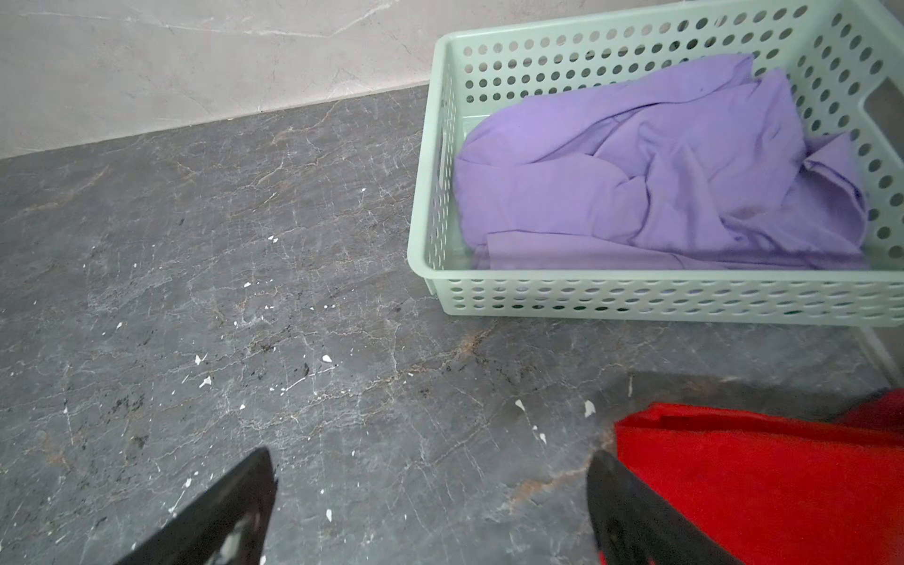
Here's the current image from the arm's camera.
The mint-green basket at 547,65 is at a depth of 32 centimetres.
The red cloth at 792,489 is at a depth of 16 centimetres.
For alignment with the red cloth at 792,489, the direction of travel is right.
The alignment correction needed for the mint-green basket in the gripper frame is 12 centimetres right and 13 centimetres up.
